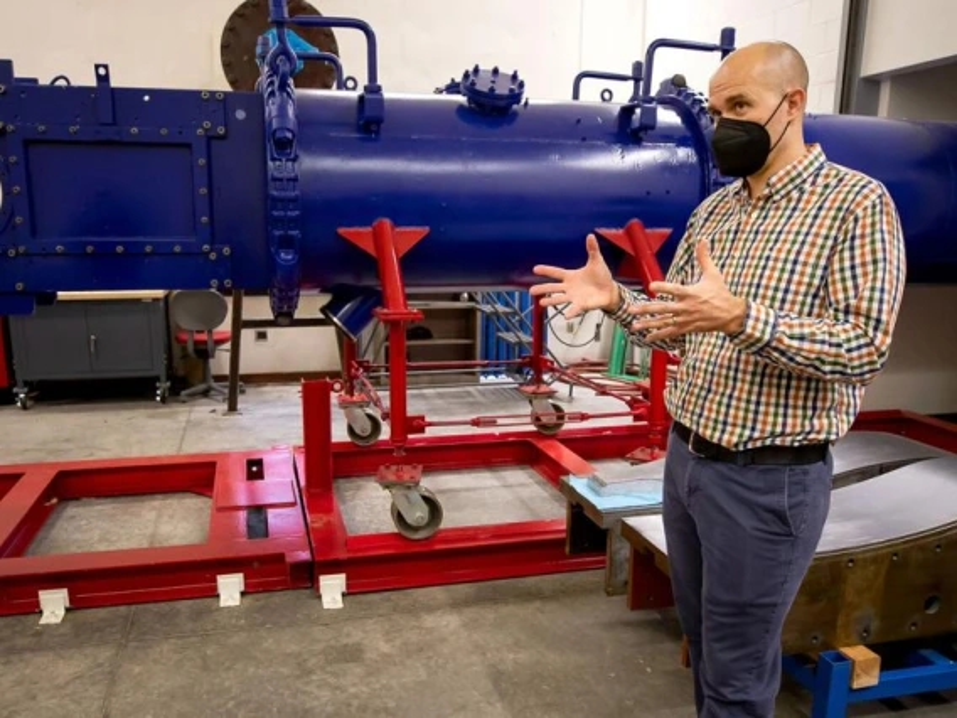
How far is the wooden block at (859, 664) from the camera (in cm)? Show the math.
Edges: (858, 645), (858, 689)
Real size ≈ 12.0 cm
Size in pixels = 689 - 645 = 44 px
Focal length ≈ 760 px
Distance from the camera = focal length · real size / size in pixels = 760 · 12.0 / 44 = 207.3 cm
